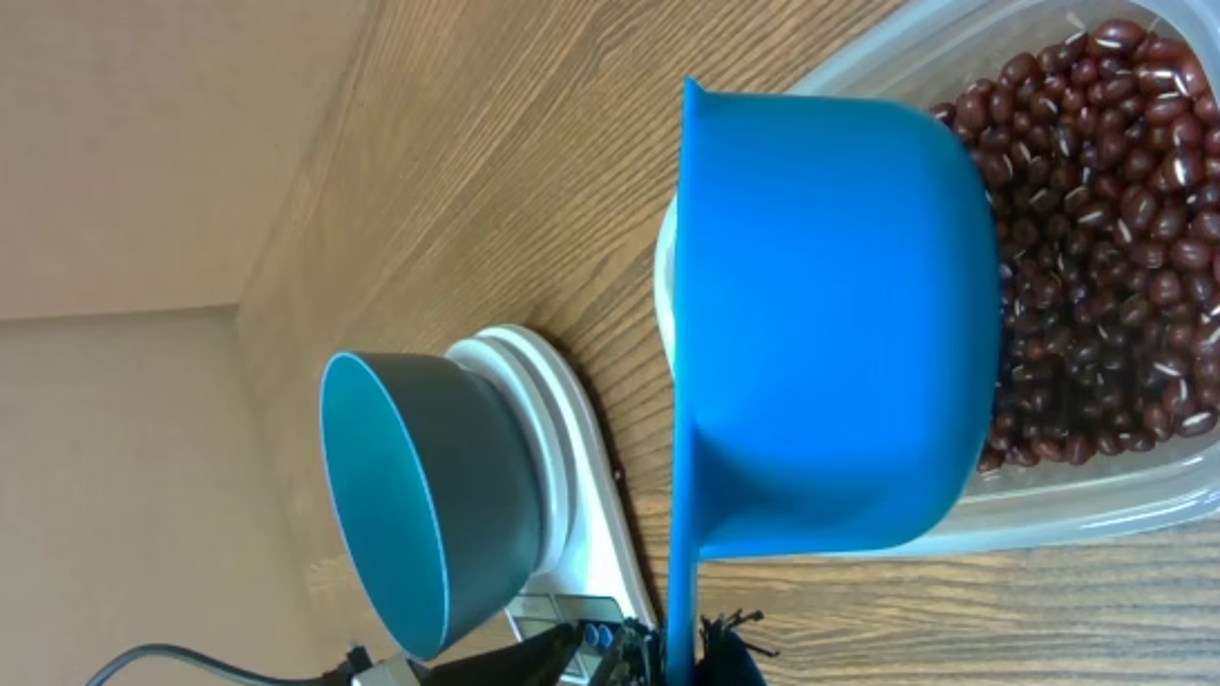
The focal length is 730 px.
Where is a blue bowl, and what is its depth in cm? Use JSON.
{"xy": [432, 483], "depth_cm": 31.6}
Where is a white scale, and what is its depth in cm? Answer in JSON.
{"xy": [586, 584], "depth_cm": 39.6}
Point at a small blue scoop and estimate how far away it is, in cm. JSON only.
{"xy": [874, 376], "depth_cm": 8.9}
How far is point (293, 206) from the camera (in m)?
0.737
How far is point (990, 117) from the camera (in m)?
0.169
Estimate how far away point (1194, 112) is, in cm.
13.8
